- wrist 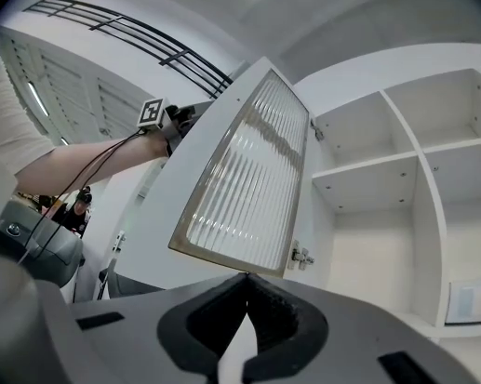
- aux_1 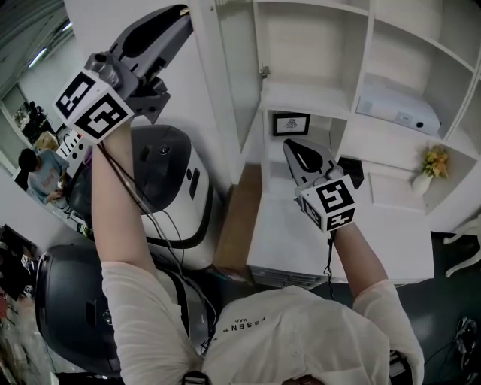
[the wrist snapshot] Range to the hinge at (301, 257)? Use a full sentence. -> The z-distance from the camera to the hinge at (301, 257) is 274 millimetres.
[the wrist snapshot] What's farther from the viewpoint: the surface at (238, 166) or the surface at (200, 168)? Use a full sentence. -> Between the surface at (238, 166) and the surface at (200, 168), the greater distance from the camera belongs to the surface at (238, 166).
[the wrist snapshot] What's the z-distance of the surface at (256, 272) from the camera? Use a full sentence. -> The z-distance from the camera to the surface at (256, 272) is 212 millimetres.
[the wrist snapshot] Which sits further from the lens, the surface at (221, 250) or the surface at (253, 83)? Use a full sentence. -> Ranking the surface at (253, 83) and the surface at (221, 250) by depth, the farther comes out as the surface at (253, 83).
